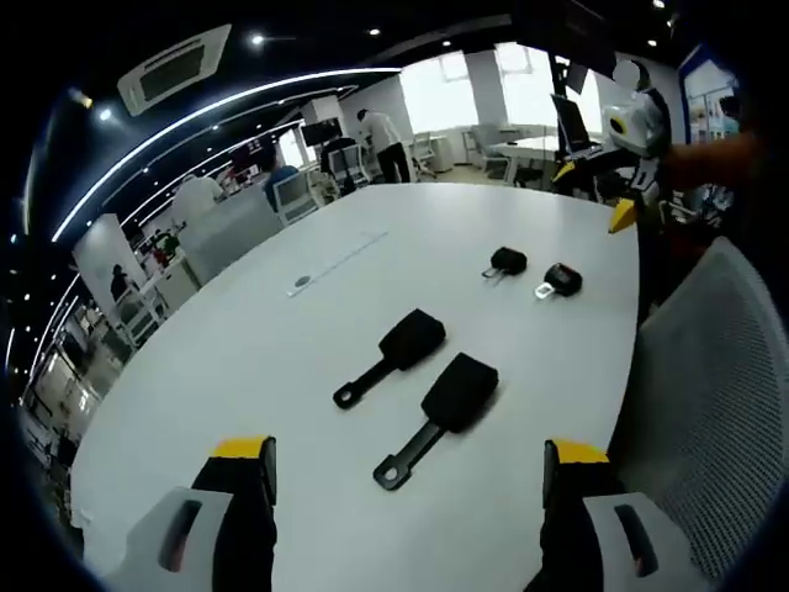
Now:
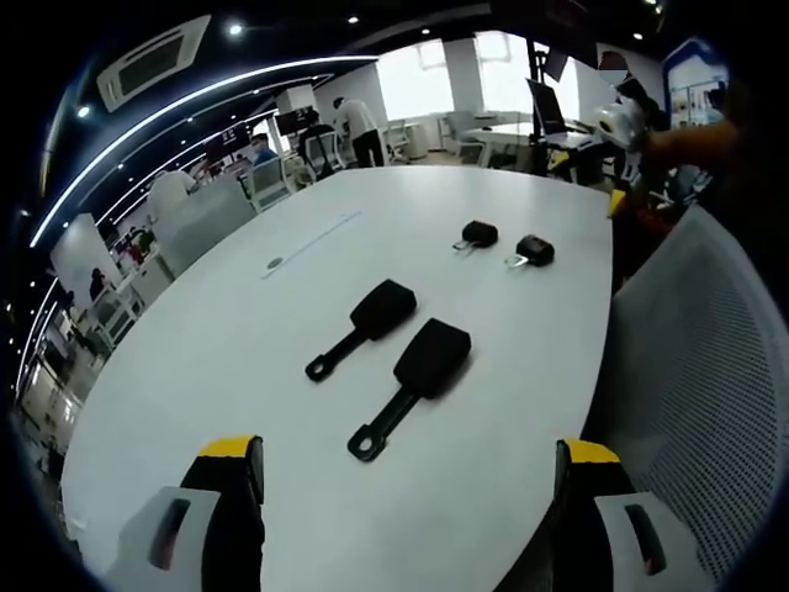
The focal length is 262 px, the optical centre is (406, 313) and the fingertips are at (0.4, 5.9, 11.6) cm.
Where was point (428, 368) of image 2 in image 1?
[456, 403]
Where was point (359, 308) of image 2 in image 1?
[388, 338]
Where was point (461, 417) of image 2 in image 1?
[487, 451]
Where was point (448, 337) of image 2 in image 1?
[476, 372]
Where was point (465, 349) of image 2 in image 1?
[492, 385]
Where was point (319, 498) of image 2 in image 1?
[343, 523]
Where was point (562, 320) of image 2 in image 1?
[589, 353]
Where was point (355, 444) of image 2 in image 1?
[381, 473]
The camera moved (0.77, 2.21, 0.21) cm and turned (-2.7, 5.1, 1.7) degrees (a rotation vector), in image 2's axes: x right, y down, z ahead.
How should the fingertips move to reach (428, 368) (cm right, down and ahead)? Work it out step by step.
In image 1: (456, 403)
Lens distortion: too large to triangulate
Estimated depth ≈ 24.0 cm
Right of the camera = (x - centre x) × depth / focal length = (428 - 406) × 24.0 / 262 = 2.0 cm
Down from the camera = (y - centre y) × depth / focal length = (368 - 313) × 24.0 / 262 = 5.0 cm
From the fingertips = (right, down, depth) - fingertips = (2.0, 5.0, 24.0) - (0.4, 5.9, 11.6) = (1.6, -0.9, 12.4) cm
Would the fingertips close on that exact spot? no
